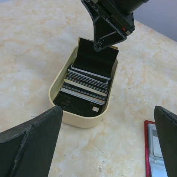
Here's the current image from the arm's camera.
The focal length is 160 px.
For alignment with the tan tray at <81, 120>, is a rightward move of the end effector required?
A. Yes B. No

B

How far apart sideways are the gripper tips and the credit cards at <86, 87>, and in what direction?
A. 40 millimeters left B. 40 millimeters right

A

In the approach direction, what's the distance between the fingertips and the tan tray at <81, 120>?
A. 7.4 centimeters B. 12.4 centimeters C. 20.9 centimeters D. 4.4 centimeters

D

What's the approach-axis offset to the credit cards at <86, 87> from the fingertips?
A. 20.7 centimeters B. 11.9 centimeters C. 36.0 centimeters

B

